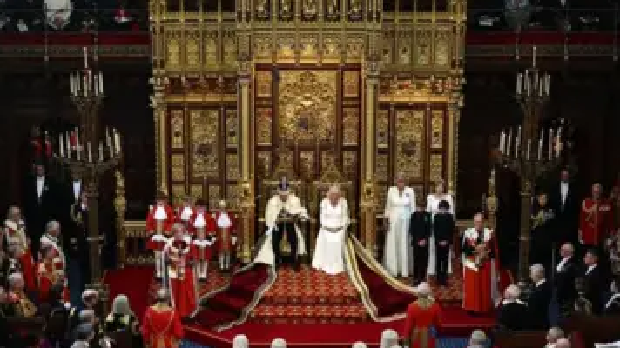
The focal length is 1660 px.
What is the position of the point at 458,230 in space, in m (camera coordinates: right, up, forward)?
(2.66, -1.01, 29.72)

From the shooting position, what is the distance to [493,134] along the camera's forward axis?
30719 mm

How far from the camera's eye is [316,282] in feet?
87.9

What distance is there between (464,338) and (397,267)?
8.59 feet

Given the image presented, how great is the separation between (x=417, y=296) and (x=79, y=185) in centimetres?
674

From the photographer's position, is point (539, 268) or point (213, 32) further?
point (213, 32)

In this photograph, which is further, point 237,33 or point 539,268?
point 237,33

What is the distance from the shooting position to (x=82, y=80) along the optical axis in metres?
27.4

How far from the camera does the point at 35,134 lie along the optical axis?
30388 mm

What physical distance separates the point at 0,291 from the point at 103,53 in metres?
7.21

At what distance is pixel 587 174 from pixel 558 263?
120 inches

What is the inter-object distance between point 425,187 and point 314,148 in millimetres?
2104

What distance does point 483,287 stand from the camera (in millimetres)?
26102

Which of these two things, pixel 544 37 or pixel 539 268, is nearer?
pixel 539 268

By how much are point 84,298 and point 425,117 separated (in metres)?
8.77

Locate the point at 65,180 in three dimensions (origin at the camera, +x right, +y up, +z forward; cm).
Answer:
(-434, -11, 2950)

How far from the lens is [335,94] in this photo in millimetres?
28811

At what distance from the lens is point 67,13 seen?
29223 millimetres

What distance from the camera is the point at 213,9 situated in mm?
30140

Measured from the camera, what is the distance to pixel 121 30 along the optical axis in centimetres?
2932

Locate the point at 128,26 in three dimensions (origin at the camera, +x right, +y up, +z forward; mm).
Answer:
(-3207, 2591, 29390)
